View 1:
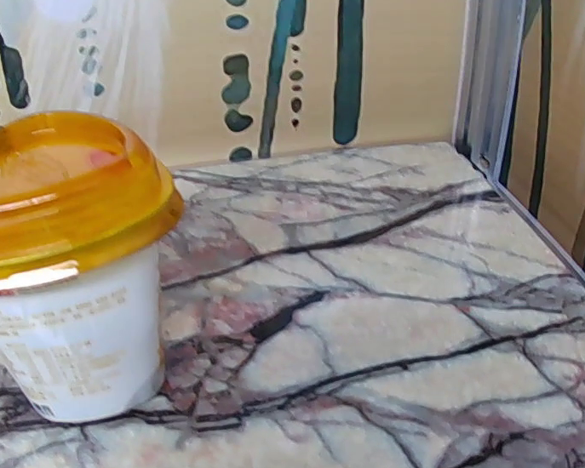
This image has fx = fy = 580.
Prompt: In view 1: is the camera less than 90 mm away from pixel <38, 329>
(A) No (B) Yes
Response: A

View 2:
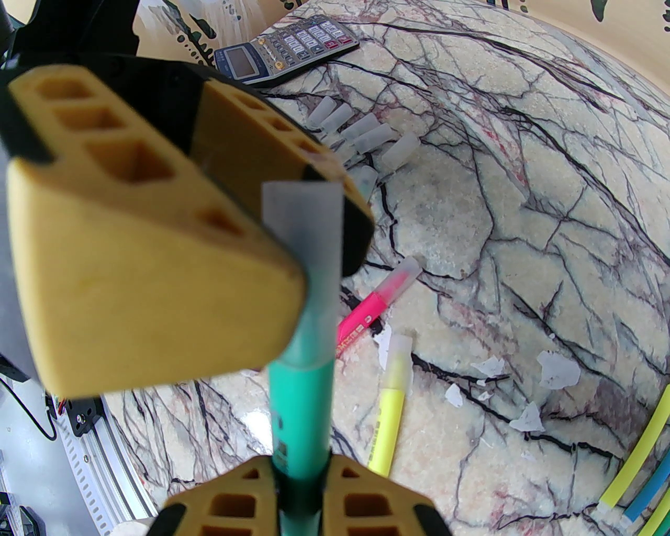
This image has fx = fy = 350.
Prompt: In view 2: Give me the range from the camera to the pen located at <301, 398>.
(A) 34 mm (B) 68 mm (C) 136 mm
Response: B

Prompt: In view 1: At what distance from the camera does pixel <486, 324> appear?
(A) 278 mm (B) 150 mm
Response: A

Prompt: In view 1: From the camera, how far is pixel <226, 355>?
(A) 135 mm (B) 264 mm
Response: B

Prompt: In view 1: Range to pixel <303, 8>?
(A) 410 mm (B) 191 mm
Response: A

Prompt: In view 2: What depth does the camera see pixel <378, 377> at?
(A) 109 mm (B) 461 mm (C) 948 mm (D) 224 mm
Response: D

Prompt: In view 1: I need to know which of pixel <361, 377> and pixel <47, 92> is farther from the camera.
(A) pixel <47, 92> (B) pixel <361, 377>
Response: A

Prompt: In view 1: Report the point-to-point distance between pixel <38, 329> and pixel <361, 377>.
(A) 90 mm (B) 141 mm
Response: B

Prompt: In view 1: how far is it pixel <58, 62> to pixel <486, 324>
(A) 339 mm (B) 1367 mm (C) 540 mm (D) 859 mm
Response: A

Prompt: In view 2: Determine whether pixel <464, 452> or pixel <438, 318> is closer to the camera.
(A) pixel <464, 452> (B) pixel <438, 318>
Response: A

